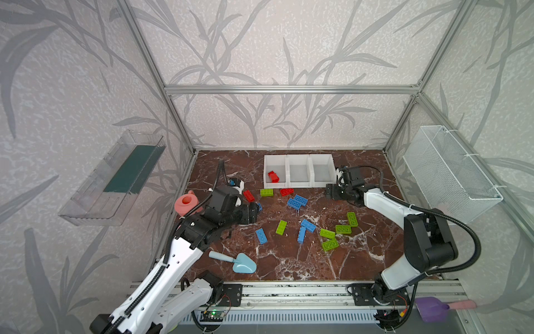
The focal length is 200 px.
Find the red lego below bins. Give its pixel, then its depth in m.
(285, 192), 1.021 m
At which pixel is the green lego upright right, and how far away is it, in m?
(353, 223), 0.916 m
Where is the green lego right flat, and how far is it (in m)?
(340, 228), 0.896 m
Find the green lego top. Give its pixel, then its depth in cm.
(264, 193), 101.7 cm
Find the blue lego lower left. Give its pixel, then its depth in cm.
(260, 234), 89.8 cm
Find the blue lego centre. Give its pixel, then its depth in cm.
(310, 226), 91.3 cm
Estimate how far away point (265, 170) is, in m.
1.033
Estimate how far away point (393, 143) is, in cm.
120.1
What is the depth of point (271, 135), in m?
1.200
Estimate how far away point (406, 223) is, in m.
0.483
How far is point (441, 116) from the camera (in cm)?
84.4
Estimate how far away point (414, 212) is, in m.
0.505
